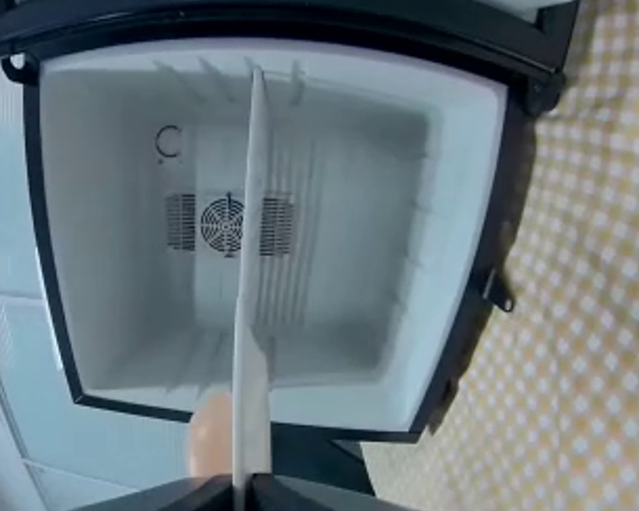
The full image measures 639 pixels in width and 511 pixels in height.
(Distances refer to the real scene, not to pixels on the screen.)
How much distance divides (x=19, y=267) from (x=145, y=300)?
1.072 meters

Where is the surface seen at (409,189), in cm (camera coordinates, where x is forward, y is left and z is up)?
(44.6, -12.3, 9.0)

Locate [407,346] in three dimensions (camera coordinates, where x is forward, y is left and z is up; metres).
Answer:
(0.398, -0.115, -0.112)

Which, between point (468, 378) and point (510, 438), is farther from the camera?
point (468, 378)

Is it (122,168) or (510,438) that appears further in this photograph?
(122,168)

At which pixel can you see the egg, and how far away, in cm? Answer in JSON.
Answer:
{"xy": [210, 434], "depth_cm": 12.5}

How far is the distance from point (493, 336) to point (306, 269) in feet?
0.929

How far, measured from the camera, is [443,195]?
0.362 meters

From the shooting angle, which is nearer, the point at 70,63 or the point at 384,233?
the point at 70,63

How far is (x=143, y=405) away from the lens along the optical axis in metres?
0.310

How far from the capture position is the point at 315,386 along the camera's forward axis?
39.7 cm

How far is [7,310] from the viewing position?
971 mm

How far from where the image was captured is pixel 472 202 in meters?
0.310

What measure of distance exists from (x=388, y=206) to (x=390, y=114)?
135 millimetres

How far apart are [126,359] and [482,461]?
0.456m

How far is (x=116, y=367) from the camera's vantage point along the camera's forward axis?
34.5 centimetres

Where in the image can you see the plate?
(252, 292)

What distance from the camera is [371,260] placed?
0.511 meters

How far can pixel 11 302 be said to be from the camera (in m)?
0.968
